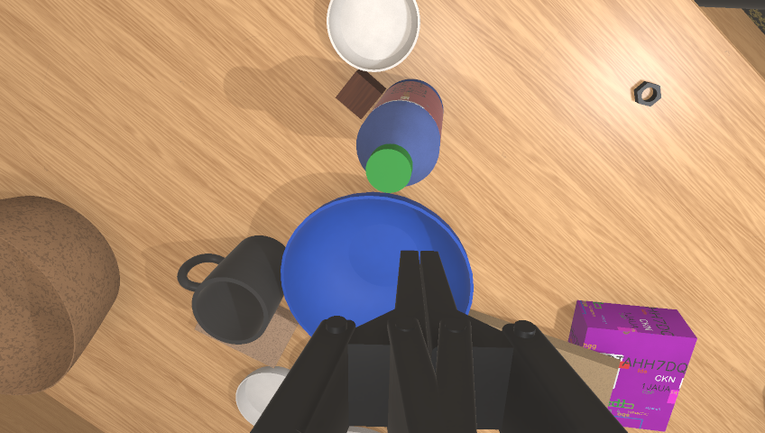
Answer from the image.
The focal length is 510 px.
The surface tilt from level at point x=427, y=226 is 38°.
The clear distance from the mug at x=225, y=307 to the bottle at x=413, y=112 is 18 centimetres.
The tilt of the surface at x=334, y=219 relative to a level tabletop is 43°.
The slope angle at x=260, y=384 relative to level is 0°.
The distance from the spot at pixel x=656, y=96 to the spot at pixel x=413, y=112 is 24 centimetres.
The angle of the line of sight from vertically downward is 25°.
